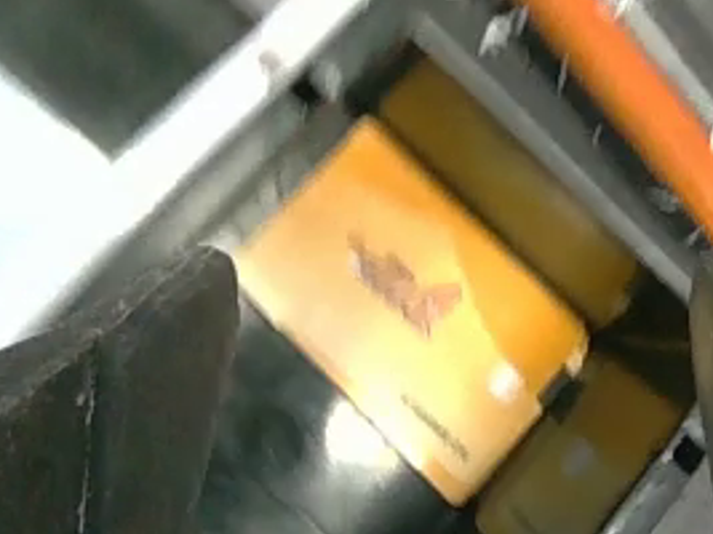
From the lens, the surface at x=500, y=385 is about 28.8 cm away.
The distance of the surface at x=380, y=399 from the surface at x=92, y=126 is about 10.2 cm.
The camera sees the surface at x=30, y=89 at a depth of 27.6 cm.
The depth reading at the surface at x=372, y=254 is 28.4 cm.
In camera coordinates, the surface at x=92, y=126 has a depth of 27.8 cm.
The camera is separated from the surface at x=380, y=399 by 28.4 cm.
